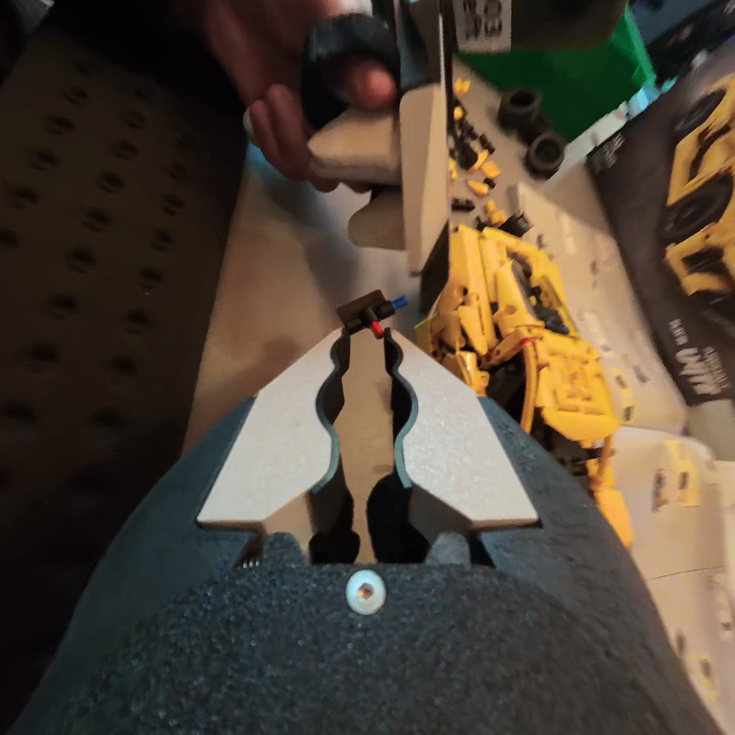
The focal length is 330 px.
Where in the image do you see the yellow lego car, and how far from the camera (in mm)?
(526, 336), 179 mm

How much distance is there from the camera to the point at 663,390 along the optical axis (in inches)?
13.23

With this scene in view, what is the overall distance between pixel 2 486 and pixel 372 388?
155mm

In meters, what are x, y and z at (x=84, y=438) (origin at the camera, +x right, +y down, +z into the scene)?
(-0.101, 0.025, 0.118)

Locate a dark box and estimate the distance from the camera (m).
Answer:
(698, 230), 0.380 m

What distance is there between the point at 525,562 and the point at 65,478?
141mm

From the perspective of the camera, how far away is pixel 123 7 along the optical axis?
167 millimetres

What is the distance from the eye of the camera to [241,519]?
0.064 m

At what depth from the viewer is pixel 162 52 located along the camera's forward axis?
0.602ft

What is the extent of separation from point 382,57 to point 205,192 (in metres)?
0.105

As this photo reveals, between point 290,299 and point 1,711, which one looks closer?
point 1,711

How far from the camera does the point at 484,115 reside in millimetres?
388

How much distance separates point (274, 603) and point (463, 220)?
32.5cm

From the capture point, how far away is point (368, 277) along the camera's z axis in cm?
22.9

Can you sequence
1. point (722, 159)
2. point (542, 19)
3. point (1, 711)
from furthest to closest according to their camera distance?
point (722, 159) → point (542, 19) → point (1, 711)

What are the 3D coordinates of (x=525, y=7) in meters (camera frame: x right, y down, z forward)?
(0.078, -0.178, 0.161)

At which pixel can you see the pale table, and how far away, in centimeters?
(277,273), 19.7 centimeters

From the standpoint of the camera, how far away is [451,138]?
33.7 centimetres

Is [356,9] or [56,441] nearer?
[56,441]

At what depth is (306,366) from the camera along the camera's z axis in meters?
0.109
